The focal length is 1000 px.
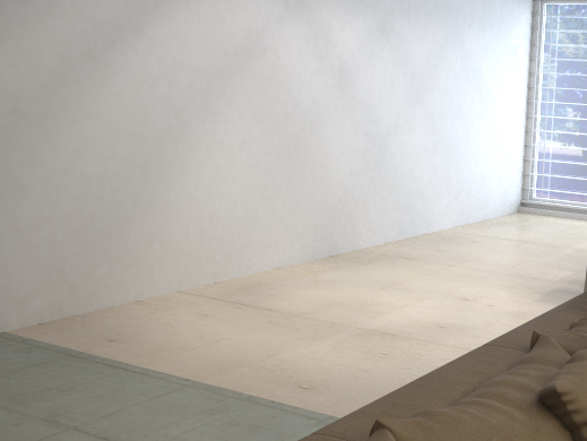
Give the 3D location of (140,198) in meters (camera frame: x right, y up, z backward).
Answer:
(-0.75, 0.11, -5.04)

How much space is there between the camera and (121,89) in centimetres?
481

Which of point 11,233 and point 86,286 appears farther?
point 86,286

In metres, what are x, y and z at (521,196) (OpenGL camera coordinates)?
(2.22, 0.23, -9.69)

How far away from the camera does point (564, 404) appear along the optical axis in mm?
1624

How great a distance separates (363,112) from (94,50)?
2.63 meters

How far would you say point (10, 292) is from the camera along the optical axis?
4.43m

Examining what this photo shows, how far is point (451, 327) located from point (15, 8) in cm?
250

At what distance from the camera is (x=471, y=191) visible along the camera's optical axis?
860cm

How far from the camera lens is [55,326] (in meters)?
4.57

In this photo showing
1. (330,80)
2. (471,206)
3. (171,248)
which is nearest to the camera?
(171,248)

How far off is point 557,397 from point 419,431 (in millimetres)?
278

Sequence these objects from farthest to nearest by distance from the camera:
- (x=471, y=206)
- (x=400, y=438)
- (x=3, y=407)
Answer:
(x=471, y=206) → (x=3, y=407) → (x=400, y=438)

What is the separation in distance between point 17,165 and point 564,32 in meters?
6.49

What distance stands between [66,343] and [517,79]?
6102 mm

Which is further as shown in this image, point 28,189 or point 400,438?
point 28,189

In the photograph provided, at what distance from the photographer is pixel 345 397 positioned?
3.77 m

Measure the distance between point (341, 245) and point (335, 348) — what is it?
2.41 metres

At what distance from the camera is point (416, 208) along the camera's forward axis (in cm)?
772

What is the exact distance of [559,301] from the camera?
5.64 meters

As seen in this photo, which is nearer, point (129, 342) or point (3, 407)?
point (3, 407)

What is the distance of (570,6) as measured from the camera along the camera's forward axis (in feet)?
30.6

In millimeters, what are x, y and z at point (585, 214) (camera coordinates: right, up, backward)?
(2734, 53, -9350)
